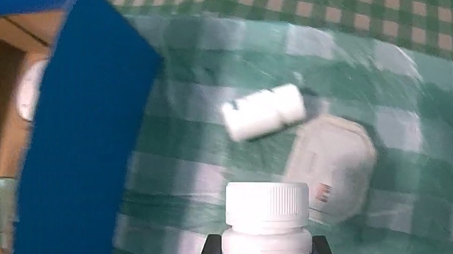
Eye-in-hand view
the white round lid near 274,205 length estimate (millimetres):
27
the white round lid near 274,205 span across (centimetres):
1.4
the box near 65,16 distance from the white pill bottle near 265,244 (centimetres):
14.6
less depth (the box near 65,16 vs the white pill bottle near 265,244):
white pill bottle
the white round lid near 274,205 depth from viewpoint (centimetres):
9.8
